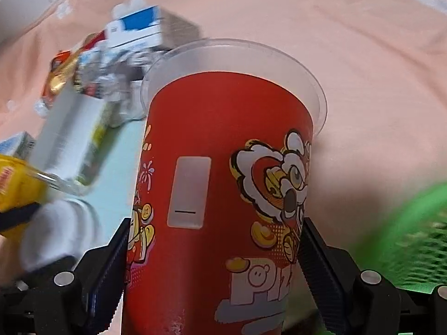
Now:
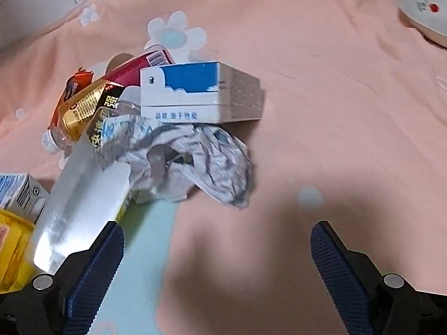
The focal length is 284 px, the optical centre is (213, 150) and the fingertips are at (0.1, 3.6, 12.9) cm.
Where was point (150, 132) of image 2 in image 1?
[114, 56]
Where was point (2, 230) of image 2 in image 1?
[6, 171]
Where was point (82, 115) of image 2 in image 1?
[66, 78]
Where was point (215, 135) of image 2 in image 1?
[160, 54]
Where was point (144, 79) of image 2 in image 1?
[108, 30]
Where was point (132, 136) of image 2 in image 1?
[102, 62]
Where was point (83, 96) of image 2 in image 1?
[65, 64]
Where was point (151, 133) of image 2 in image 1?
[115, 56]
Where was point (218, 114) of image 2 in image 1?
[161, 38]
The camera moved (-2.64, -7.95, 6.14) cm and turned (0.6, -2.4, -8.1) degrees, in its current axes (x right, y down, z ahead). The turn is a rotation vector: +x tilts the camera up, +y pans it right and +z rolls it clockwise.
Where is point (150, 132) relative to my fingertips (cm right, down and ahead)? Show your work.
Same point in image 1: (114, 56)
Lens distortion: too large to triangulate
Estimated depth ≈ 17.6 cm
Right of the camera = (x - centre x) * depth / focal length = (150 - 213) * 17.6 / 284 = -3.9 cm
Down from the camera = (y - centre y) * depth / focal length = (132 - 150) * 17.6 / 284 = -1.1 cm
Offset = (right, down, depth) - fingertips = (-3.9, -1.1, 17.6) - (0.1, 3.6, 12.9) = (-4.0, -4.7, 4.7) cm
Between the fingers? no
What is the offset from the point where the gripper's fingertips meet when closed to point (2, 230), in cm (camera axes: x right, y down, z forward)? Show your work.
Same point in image 1: (6, 171)
Lens distortion: too large to triangulate
Estimated depth ≈ 19.6 cm
Right of the camera ≈ -19.0 cm
Down from the camera ≈ 7.2 cm
Offset = (right, down, depth) - fingertips = (-19.0, 7.2, 19.6) - (0.1, 3.6, 12.9) = (-19.1, 3.6, 6.7) cm
Between the fingers? no
